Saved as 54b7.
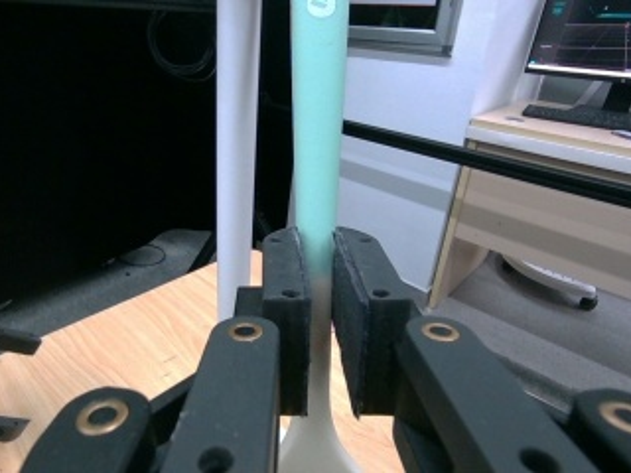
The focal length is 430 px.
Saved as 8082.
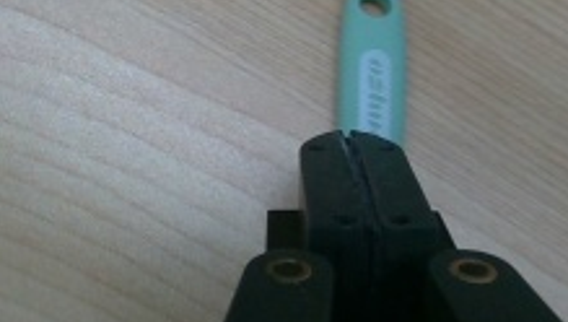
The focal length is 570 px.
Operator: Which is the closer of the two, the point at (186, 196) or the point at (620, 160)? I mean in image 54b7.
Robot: point at (620, 160)
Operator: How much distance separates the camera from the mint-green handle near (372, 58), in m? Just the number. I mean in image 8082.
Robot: 0.13
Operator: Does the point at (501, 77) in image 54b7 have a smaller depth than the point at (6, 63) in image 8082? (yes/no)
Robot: no
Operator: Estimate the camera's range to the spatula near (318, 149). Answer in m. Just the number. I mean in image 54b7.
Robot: 0.09
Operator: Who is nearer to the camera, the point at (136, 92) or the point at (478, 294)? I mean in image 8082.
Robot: point at (478, 294)
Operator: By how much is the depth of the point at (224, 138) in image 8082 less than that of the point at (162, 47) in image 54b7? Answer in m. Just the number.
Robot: 1.35
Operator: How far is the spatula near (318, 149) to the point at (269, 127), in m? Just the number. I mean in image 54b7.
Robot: 1.50
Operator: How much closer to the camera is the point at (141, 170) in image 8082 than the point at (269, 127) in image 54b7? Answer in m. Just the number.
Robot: 1.41
